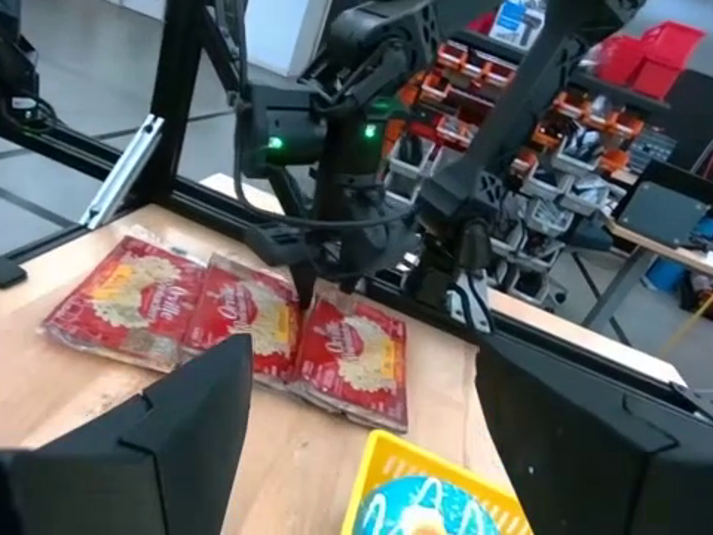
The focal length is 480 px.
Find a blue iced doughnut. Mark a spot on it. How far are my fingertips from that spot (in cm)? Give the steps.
Where the fingertips would meet: at (362, 351), depth ≈ 10.9 cm
Blue iced doughnut: at (418, 504), depth ≈ 26.5 cm
Forward = object depth − fingertip depth = 26.5 − 10.9 = 15.6 cm
Right of the fingertips ≈ 4.6 cm
Down from the fingertips ≈ 11.2 cm
Total distance = √(forward² + right² + down²) = √(15.6² + 4.6² + 11.2²) = 19.7 cm
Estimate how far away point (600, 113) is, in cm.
175.6
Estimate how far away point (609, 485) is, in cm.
6.4
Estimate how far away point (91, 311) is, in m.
0.37
